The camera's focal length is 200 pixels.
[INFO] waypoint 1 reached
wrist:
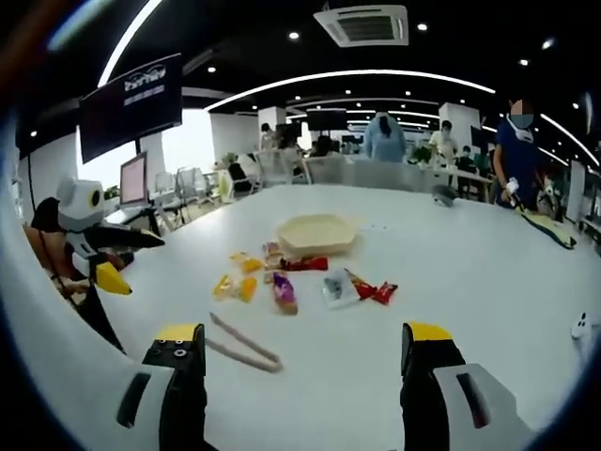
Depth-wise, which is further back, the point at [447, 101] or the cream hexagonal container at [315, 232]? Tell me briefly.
The point at [447, 101] is further.

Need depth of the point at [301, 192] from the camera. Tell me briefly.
1.05 m, roughly.

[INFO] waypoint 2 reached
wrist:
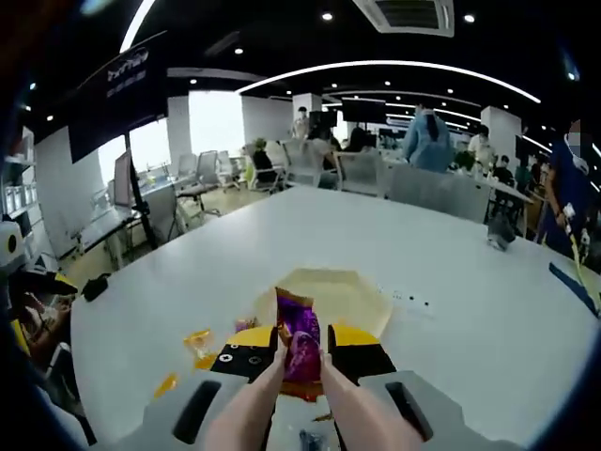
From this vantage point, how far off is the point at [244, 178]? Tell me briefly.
It's 3.97 m away.

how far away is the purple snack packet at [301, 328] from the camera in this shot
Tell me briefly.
Looks like 0.12 m.

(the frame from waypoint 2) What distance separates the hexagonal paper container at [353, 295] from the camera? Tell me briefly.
Estimated at 0.33 m.

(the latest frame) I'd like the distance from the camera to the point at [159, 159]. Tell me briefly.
The point at [159, 159] sits about 3.32 m away.

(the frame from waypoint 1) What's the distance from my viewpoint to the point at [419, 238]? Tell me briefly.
The point at [419, 238] sits about 0.48 m away.

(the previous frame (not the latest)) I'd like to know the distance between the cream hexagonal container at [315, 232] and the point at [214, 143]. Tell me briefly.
5.66 m or so.

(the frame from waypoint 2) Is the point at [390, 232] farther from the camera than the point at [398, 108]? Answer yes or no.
no

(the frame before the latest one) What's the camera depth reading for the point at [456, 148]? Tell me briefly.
That's 2.89 m.

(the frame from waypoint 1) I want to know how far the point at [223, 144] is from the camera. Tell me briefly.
About 5.10 m.

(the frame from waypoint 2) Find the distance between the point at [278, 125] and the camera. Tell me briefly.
Looks like 5.55 m.

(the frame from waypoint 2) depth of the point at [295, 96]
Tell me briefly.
Around 5.07 m.

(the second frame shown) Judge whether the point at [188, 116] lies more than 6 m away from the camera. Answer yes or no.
no

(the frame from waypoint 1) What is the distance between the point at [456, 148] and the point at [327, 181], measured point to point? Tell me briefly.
I get 3.20 m.

